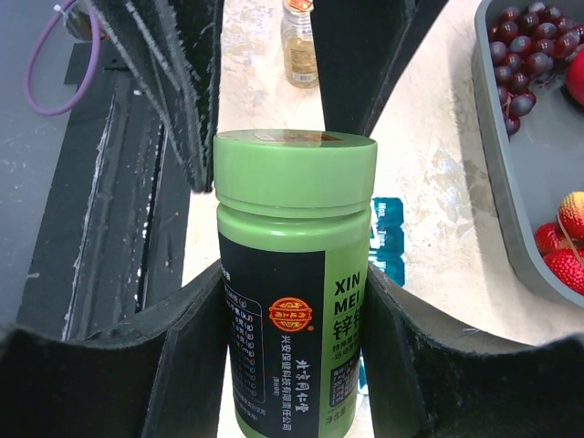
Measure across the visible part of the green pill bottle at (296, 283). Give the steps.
Physical size ≈ 4.3 cm
Edge pixels: (224, 283), (364, 283)
Size in pixels = 364 - 224 = 140 px
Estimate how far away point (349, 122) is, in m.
0.146
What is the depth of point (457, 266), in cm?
33.6
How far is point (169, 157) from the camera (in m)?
0.399
